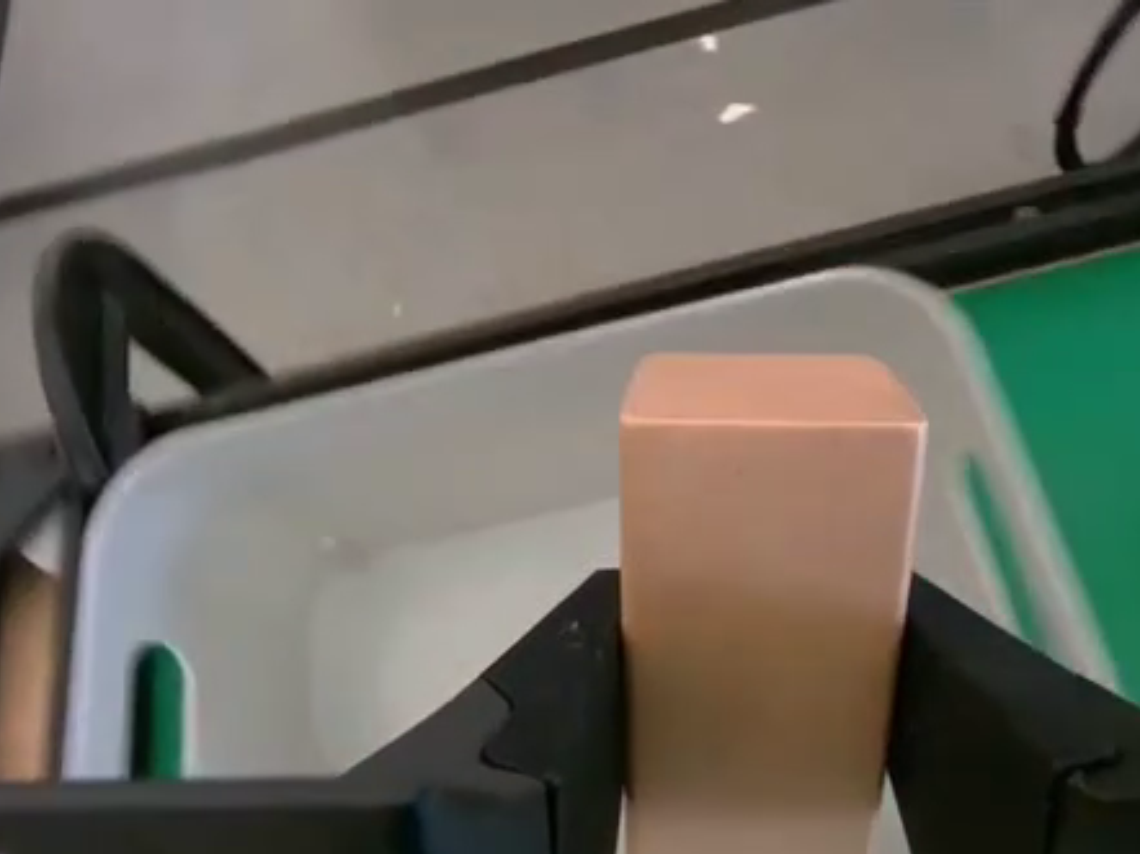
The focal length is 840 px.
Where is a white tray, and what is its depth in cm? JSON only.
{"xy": [352, 517], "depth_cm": 22.8}
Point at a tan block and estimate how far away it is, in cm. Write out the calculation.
Pixel: (762, 607)
Endpoints: (621, 628), (900, 633)
Span in pixels = sqrt((900 - 621)^2 + (633 - 628)^2) = 279 px
True span ≈ 2.8 cm
Depth = focal length * true span / span in pixels = 840 * 2.8 / 279 = 8.4 cm
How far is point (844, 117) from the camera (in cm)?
136.1
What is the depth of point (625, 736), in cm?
9.1
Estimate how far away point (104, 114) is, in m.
1.560
